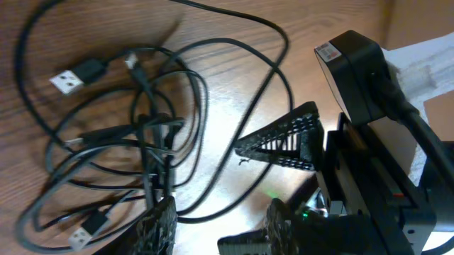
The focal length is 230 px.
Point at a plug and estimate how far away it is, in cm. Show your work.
Location: (84, 74)
Opposite edges: (56, 87), (103, 64)
Size in the image = sqrt((103 - 56)^2 + (87 - 64)^2) = 52 px
True size: about 3.1 cm
Depth = focal length * true size / size in the image = 230 * 3.1 / 52 = 13.7 cm
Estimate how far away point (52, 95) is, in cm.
14.4
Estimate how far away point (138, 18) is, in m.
0.168
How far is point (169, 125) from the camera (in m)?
0.199
